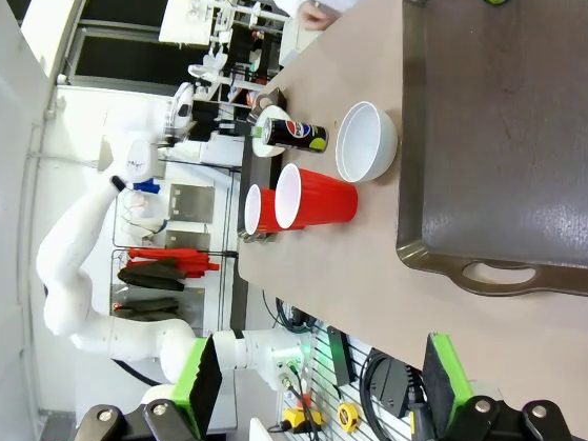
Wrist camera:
Weighing the spot at column 18, row 142 against the spot at column 105, row 40 for camera distance, the nearer is the spot at column 18, row 142.
From the spot at column 294, row 38 to the spot at column 188, row 143 it is 2.36 meters.
The depth of the spot at column 294, row 38 is 2.36 meters.
From the lens, the spot at column 231, row 318 is about 4.54 meters away.
